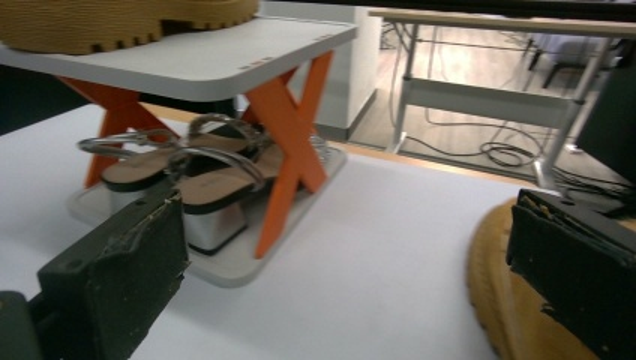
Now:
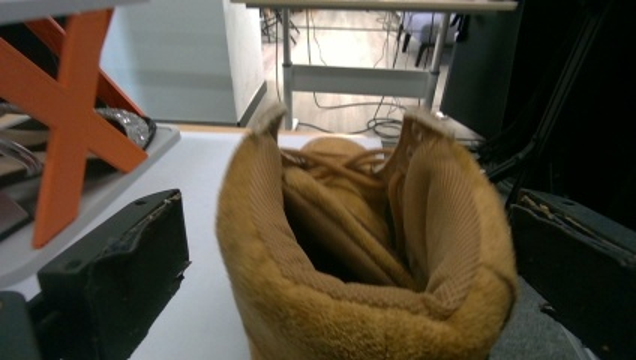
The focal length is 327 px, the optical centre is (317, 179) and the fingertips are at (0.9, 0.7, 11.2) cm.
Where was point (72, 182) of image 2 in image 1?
[286, 201]
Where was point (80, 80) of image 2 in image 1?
[309, 113]
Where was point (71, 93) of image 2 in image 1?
[303, 125]
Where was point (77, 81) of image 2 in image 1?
[308, 115]
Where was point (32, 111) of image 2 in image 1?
[282, 142]
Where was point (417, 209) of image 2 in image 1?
out of view
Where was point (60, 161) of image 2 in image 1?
[285, 183]
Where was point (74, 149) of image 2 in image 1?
[294, 173]
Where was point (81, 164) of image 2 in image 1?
[294, 185]
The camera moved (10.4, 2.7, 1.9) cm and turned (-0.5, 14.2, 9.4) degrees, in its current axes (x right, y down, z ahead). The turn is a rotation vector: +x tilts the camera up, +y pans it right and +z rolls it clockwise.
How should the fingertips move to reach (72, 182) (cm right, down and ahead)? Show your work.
Same point in image 1: (286, 201)
Lens distortion: small
Without the rotation = (286, 201) rotated by (0.5, -14.2, -9.4) degrees = (205, 211)
Disparity in x = 205 - 72 = 133 px
Pixels from centre = 205 - 317 = -112 px
Depth = (focal length * move right - pixels from centre * move ahead) / disparity = (327 * 10.4 - (-112) * 1.9) / 133 = (3400.8 - (-212.8)) / 133 = 3613.6 / 133 = 27.2 cm
Right of the camera ~ -20.6 cm
Down from the camera ~ 0.2 cm
Offset = (right, down, depth) - fingertips = (-20.6, 0.2, 27.2) - (0.9, 0.7, 11.2) = (-21.5, -0.5, 16.0) cm
Between the fingers? no
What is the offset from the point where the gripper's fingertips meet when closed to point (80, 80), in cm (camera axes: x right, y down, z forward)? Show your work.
Same point in image 1: (309, 113)
Lens distortion: small
Without the rotation = (309, 113) rotated by (0.5, -14.2, -9.4) degrees = (214, 116)
Disparity in x = 214 - 80 = 134 px
Pixels from centre = 214 - 317 = -103 px
Depth = (focal length * move right - pixels from centre * move ahead) / disparity = (327 * 10.4 - (-103) * 1.9) / 134 = (3400.8 - (-195.7)) / 134 = 3596.5 / 134 = 26.8 cm
Right of the camera ~ -19.6 cm
Down from the camera ~ -8.3 cm
Offset = (right, down, depth) - fingertips = (-19.6, -8.3, 26.8) - (0.9, 0.7, 11.2) = (-20.5, -9.0, 15.6) cm
Between the fingers? no
